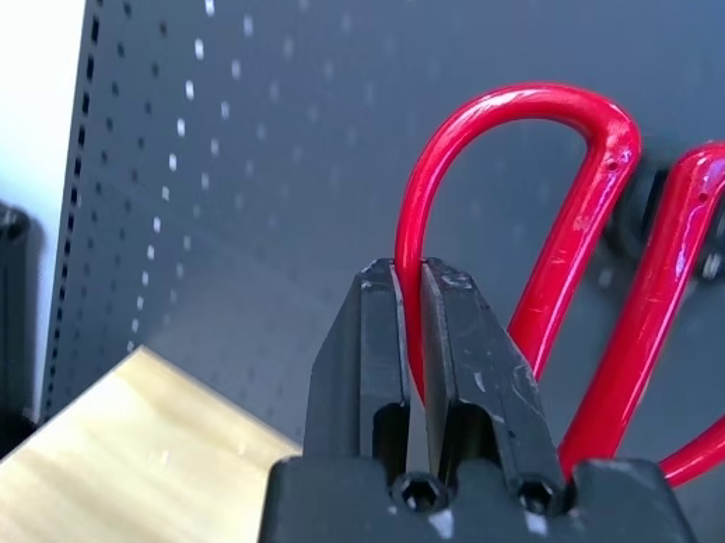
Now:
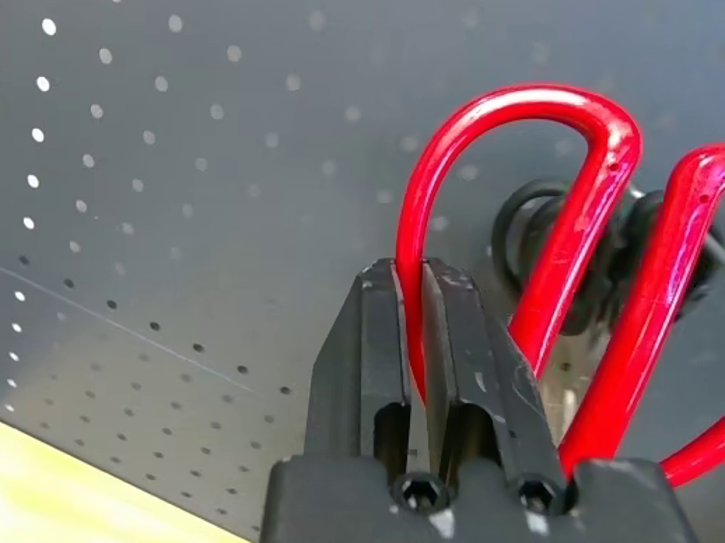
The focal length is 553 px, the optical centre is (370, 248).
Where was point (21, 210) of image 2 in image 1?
[201, 168]
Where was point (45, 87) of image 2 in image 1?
[236, 68]
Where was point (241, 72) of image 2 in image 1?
[393, 56]
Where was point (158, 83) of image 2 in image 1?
[325, 65]
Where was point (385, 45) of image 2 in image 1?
[513, 35]
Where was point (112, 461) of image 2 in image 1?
[241, 394]
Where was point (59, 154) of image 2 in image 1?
[238, 122]
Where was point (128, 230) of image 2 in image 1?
[284, 186]
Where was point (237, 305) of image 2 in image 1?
[366, 254]
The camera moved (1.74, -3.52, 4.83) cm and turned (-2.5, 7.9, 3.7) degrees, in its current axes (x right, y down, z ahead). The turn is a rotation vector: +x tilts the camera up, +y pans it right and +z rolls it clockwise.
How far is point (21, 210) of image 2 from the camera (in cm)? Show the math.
Match in image 1: (201, 168)
Lens distortion: small
Without the rotation = (201, 168) rotated by (2.5, -7.9, -3.7) degrees = (106, 152)
Shift in x = 106 − 21 = 85 px
Pixels from centre = 106 − 370 = -264 px
Depth = (focal length × move right − pixels from centre × move ahead) / shift = (553 × 1.74 − (-264) × 4.83) / 85 = (962.22 − (-1275.12)) / 85 = 2237.34 / 85 = 26.3 cm
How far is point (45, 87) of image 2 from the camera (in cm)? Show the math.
Match in image 1: (236, 68)
Lens distortion: small
Without the rotation = (236, 68) rotated by (2.5, -7.9, -3.7) degrees = (136, 44)
Shift in x = 136 − 45 = 91 px
Pixels from centre = 136 − 370 = -234 px
Depth = (focal length × move right − pixels from centre × move ahead) / shift = (553 × 1.74 − (-234) × 4.83) / 91 = (962.22 − (-1130.22)) / 91 = 2092.44 / 91 = 23.0 cm
